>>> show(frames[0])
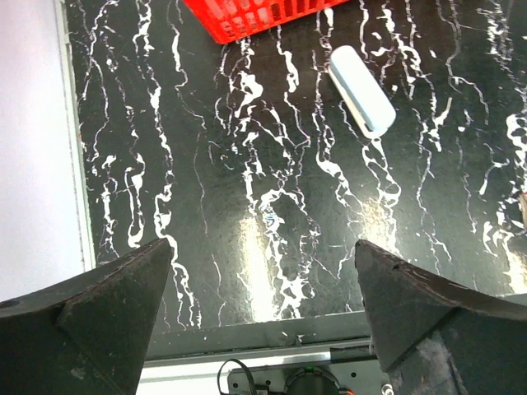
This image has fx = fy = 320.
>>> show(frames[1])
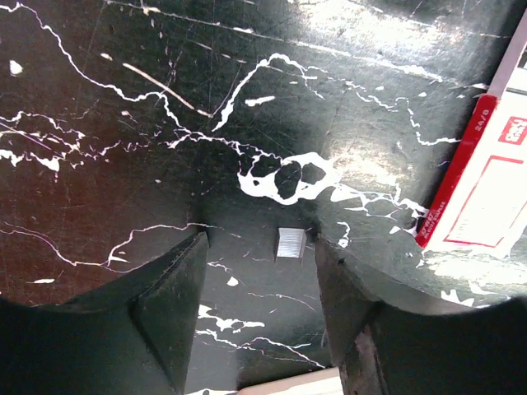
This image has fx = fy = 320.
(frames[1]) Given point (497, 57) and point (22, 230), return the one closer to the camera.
point (497, 57)

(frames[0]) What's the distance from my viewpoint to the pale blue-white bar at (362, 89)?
341 mm

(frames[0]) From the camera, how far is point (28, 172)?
383 mm

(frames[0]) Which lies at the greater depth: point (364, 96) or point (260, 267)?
point (260, 267)

